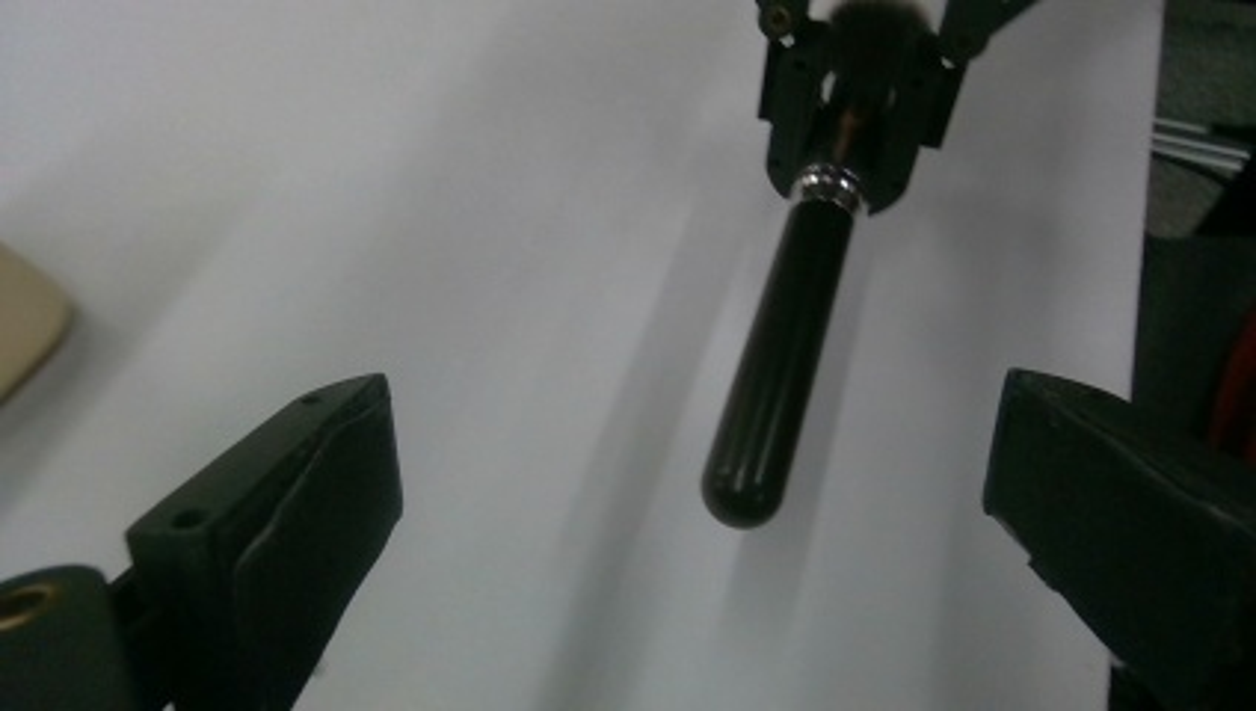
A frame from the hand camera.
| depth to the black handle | 5 in. |
